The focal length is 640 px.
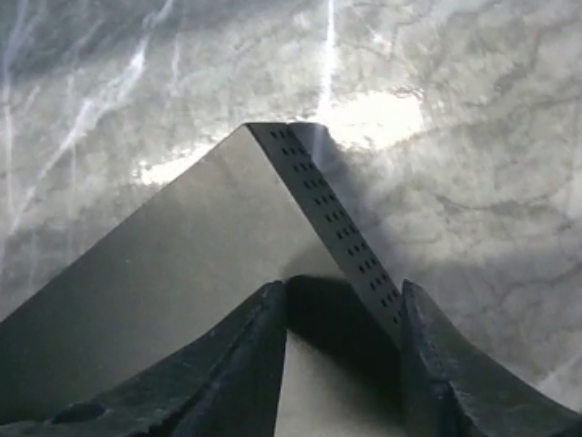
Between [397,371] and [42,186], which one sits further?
[42,186]

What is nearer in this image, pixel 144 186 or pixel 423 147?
pixel 423 147

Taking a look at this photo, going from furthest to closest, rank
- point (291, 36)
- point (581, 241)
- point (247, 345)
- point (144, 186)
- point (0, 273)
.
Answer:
point (0, 273)
point (144, 186)
point (291, 36)
point (581, 241)
point (247, 345)

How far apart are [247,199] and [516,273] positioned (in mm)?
69

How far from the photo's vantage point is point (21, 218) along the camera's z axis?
0.709 ft

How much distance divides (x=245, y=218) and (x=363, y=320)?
0.037m

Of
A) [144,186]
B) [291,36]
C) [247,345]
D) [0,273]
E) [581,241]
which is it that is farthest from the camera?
[0,273]

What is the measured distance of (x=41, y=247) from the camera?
21.4cm

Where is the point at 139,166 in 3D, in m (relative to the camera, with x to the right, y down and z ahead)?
(-0.044, -0.015, 0.195)

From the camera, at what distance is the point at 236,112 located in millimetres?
179

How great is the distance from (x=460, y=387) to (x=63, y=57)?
0.164 m

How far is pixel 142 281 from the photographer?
17.1 cm

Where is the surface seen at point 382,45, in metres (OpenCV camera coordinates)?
(0.024, -0.044, 0.160)

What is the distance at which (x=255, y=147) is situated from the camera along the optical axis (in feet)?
0.498

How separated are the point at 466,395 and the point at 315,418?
3.17 inches

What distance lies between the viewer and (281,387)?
0.158 meters

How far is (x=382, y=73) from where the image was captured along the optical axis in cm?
16.1

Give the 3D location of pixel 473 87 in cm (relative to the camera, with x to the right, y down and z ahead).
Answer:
(4.5, -3.2, 15.2)

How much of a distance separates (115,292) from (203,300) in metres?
0.027

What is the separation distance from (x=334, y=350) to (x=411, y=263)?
1.25 inches

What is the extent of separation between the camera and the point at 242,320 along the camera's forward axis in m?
0.121

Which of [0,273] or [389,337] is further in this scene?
[0,273]

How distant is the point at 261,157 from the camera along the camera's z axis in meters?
0.152
